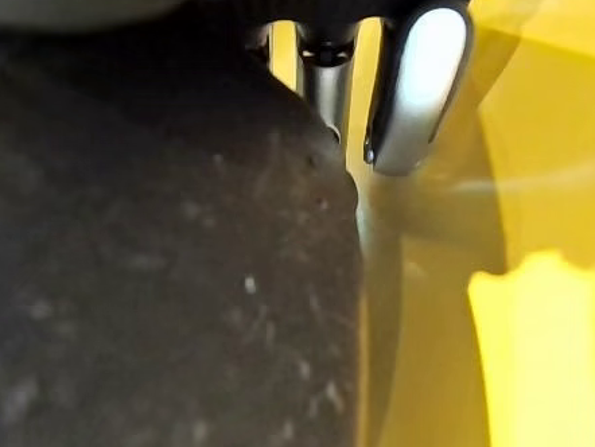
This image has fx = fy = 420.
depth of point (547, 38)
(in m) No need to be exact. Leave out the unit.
0.14

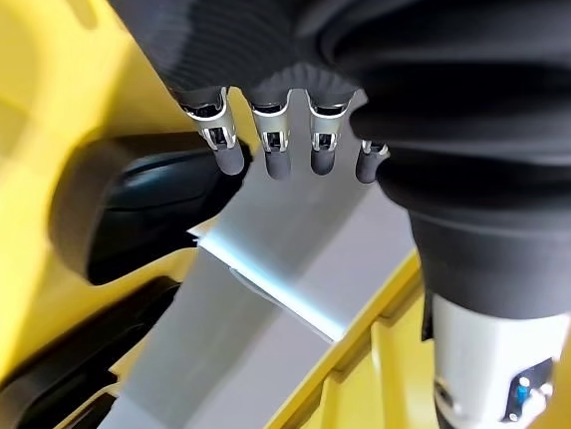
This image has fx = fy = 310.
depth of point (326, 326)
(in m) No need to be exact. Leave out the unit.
0.99

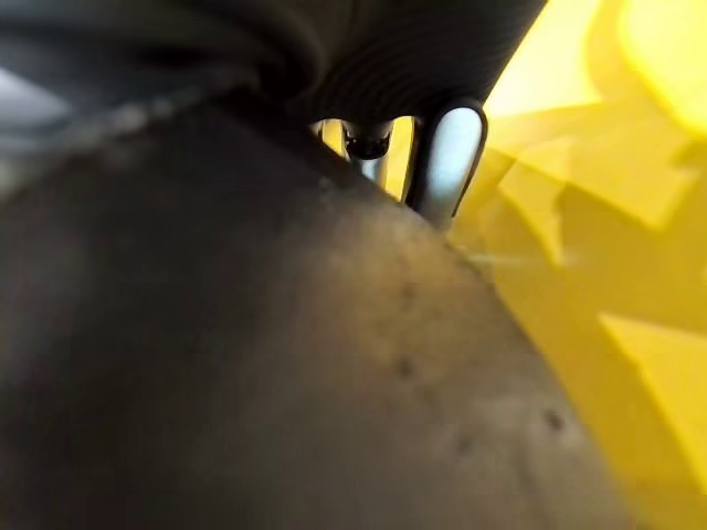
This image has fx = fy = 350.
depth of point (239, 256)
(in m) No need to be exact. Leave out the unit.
0.05

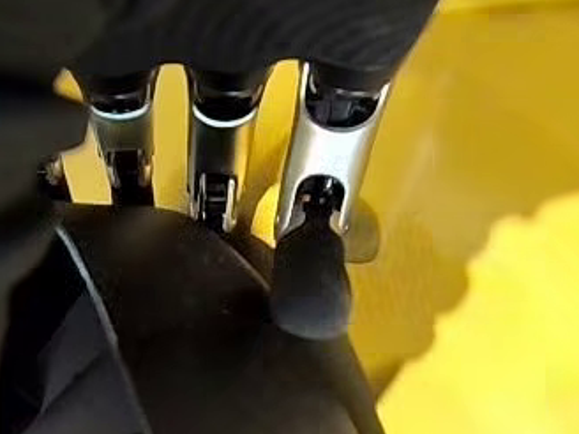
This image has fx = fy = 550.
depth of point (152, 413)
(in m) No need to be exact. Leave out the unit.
0.08

